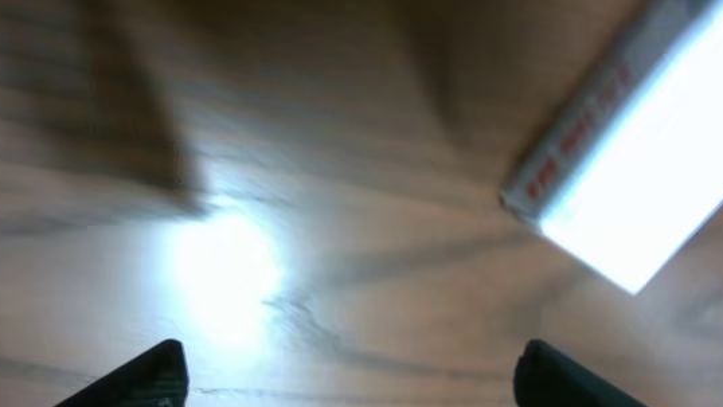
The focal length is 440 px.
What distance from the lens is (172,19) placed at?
0.100 metres

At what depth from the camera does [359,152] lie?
0.128 m

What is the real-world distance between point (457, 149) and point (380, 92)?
0.032 m

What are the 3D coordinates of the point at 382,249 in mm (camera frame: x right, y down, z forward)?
(7, 15, 145)

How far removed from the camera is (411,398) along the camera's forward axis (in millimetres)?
182

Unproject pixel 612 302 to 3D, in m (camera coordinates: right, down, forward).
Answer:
(0.108, 0.043, 0.190)

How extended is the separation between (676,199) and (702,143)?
0.058 feet

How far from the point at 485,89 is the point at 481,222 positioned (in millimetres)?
46

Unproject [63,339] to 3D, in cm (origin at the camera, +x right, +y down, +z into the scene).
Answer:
(-9.0, 4.1, 12.8)

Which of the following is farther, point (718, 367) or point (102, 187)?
point (718, 367)

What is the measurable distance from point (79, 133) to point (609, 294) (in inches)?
7.91

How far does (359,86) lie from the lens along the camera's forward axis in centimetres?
11.9

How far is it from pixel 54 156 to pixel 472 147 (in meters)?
0.116

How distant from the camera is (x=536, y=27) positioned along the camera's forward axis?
0.126 m

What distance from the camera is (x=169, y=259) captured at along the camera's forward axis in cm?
12.6

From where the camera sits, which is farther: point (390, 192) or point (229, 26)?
point (390, 192)

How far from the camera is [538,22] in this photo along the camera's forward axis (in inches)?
4.94

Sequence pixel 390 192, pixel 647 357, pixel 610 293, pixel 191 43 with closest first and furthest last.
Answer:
1. pixel 191 43
2. pixel 390 192
3. pixel 610 293
4. pixel 647 357

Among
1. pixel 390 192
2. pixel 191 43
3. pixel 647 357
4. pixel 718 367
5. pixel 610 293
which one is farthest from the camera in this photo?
pixel 718 367

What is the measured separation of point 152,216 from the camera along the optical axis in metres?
0.119

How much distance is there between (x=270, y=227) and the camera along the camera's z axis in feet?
0.428

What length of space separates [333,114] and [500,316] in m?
0.108

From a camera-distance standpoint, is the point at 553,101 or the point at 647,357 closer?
the point at 553,101
